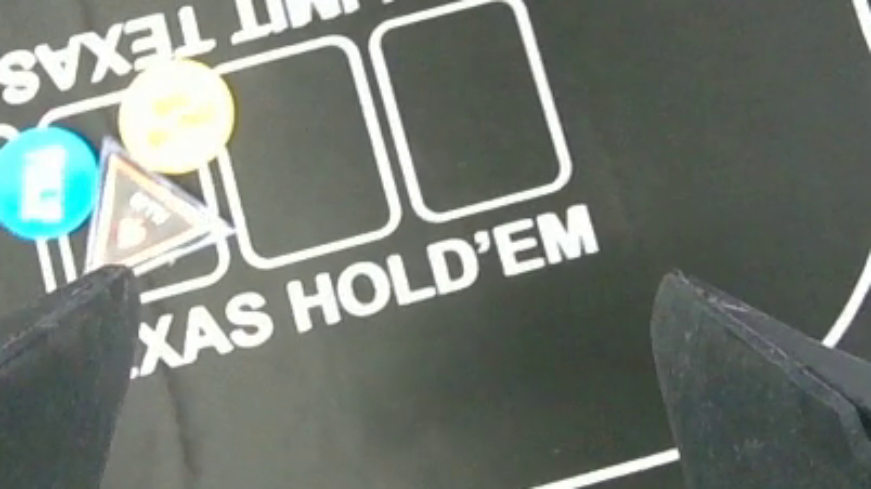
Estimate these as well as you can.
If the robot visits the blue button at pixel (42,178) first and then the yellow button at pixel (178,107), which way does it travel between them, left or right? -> Right
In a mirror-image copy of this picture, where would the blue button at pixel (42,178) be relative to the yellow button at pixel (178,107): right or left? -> Right
